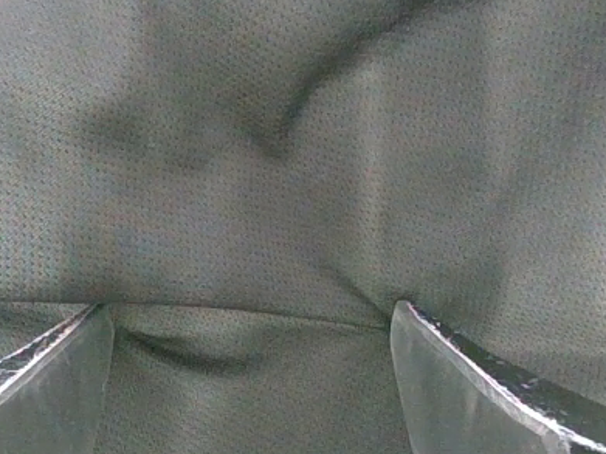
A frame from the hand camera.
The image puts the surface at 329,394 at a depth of fifteen centimetres.
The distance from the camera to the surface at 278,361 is fifteen centimetres.
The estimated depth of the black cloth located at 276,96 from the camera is thirteen centimetres.
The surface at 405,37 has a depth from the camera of thirteen centimetres.
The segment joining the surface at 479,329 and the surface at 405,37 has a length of seven centimetres.
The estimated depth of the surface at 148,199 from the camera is thirteen centimetres.
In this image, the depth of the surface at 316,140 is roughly fourteen centimetres.
